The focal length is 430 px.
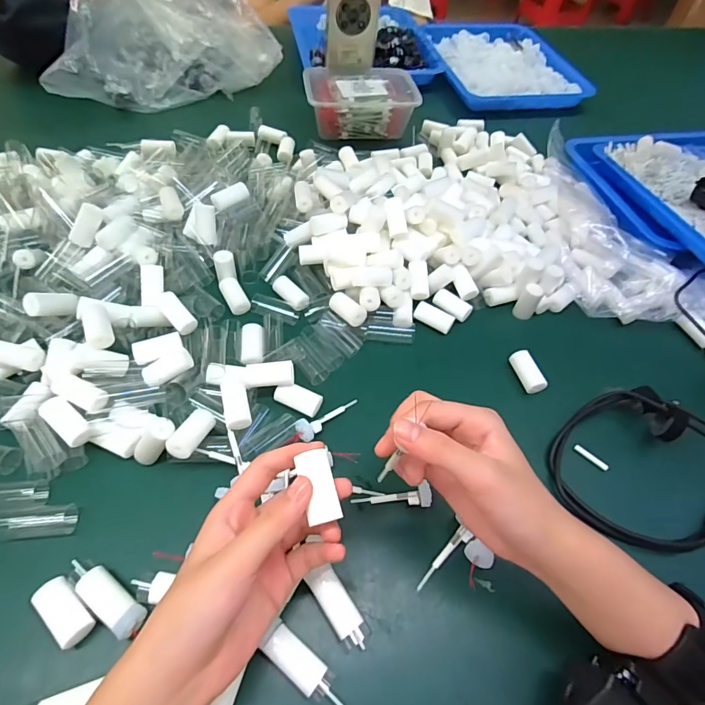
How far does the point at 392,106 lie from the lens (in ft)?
2.170

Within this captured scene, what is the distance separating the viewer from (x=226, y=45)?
72.4 cm

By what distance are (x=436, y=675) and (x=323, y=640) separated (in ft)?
0.260

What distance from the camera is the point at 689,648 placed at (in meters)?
0.242

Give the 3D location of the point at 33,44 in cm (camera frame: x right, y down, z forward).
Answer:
(-50.1, -48.3, 68.2)

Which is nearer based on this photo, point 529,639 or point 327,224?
point 529,639

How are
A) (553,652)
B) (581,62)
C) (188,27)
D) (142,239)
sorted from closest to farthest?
(553,652) → (142,239) → (188,27) → (581,62)

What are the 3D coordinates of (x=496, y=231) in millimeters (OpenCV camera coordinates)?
(178, -150, 540)

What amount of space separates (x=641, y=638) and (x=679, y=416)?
218 millimetres

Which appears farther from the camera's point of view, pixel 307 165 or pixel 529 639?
pixel 307 165

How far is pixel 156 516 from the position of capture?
34.9 cm

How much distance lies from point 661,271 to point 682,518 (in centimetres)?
27.8

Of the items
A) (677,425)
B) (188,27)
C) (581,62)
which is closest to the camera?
(677,425)

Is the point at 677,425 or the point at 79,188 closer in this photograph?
the point at 677,425

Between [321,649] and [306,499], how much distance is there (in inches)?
5.14

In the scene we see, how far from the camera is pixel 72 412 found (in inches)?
13.87

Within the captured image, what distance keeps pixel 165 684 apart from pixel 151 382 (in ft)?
0.760

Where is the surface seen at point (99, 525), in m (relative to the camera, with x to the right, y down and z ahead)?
(-0.194, 0.132, 0.332)

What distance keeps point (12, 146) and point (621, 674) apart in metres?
0.833

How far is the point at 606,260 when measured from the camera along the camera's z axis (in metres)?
0.520

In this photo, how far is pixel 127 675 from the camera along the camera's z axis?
211 mm

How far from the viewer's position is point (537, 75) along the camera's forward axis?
808 mm

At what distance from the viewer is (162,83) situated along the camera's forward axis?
717 millimetres
